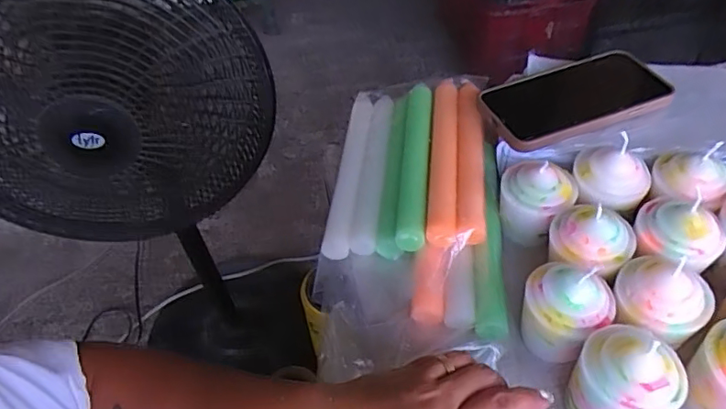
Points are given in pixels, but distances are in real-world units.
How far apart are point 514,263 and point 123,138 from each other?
47.8 centimetres

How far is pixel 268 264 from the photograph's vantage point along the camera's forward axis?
1366 mm

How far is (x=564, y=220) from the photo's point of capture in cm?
40.5

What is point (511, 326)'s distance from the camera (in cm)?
41.1

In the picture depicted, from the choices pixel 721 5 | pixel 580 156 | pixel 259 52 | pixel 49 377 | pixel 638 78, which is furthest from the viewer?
pixel 721 5

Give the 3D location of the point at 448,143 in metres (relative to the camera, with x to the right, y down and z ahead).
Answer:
(0.076, -0.054, 0.492)

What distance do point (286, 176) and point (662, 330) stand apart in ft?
4.325

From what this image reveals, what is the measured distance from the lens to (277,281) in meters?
1.325

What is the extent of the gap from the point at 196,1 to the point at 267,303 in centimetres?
78.6

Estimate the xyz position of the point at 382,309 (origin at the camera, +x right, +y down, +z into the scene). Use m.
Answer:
(0.015, 0.079, 0.419)

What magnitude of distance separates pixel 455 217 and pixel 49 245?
1391mm

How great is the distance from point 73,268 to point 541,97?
52.58 inches

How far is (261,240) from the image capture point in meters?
1.456

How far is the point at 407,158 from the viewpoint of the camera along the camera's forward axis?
49.4cm

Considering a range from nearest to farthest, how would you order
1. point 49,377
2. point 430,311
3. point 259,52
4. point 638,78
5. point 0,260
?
point 49,377, point 430,311, point 638,78, point 259,52, point 0,260

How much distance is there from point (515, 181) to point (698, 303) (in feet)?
0.493

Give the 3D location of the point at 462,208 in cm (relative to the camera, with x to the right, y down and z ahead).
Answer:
(7.8, 0.3, 43.5)

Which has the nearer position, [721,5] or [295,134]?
[721,5]

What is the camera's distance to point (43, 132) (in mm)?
651

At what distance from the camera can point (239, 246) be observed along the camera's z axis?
1.486 metres

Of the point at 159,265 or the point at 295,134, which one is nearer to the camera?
the point at 159,265

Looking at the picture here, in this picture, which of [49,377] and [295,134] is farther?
[295,134]

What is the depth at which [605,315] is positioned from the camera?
1.163 feet
